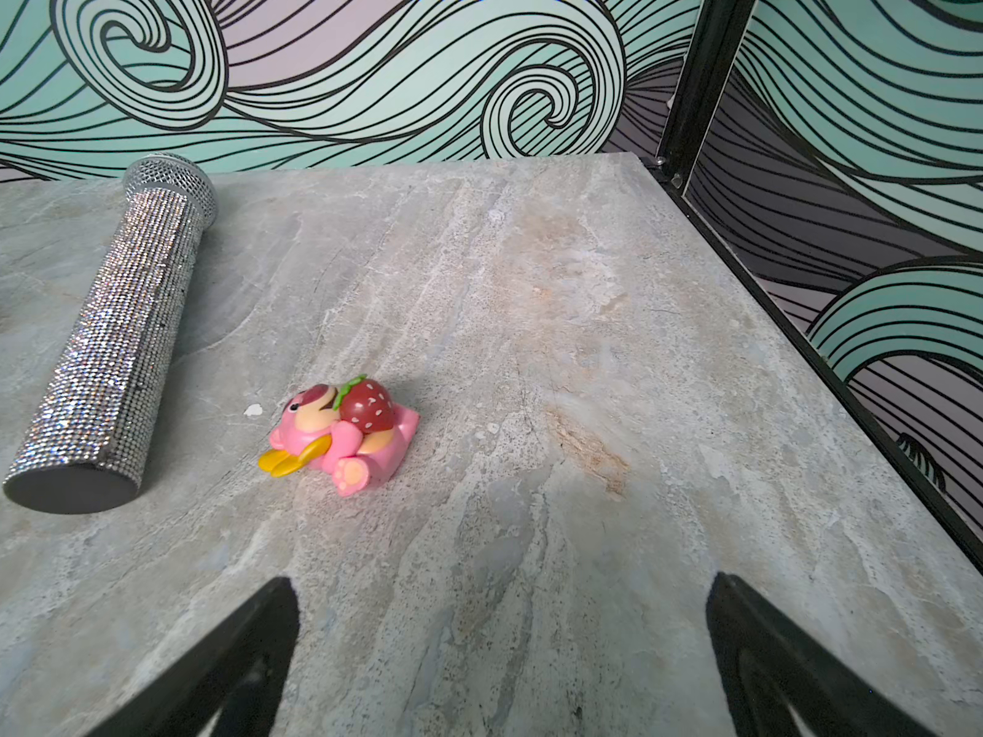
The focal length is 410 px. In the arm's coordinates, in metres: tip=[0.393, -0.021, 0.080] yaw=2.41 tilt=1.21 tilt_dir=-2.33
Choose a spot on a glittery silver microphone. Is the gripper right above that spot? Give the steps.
Glittery silver microphone: pixel (75, 469)
Spot straight below the gripper: (476, 665)
Offset right in the picture ≈ -0.159 m
Offset up in the picture ≈ 0.053 m
Picture right, in the arm's axes = (cos(yaw), sin(yaw)) = (cos(2.41), sin(2.41)) = (-0.744, 0.668)
Picture up, in the arm's axes = (-sin(yaw), cos(yaw)) = (-0.668, -0.744)
Move = offset right · picture right + offset up · picture up = -0.159 · (-0.744, 0.668) + 0.053 · (-0.668, -0.744) = (0.083, -0.146) m
New position = tip + move = (0.393, -0.021) + (0.083, -0.146) = (0.476, -0.167) m
Distance to move = √(0.083² + (-0.146)²) = 0.168 m
Lined up (within 0.02 m)? 0.168 ≥ 0.02, so no
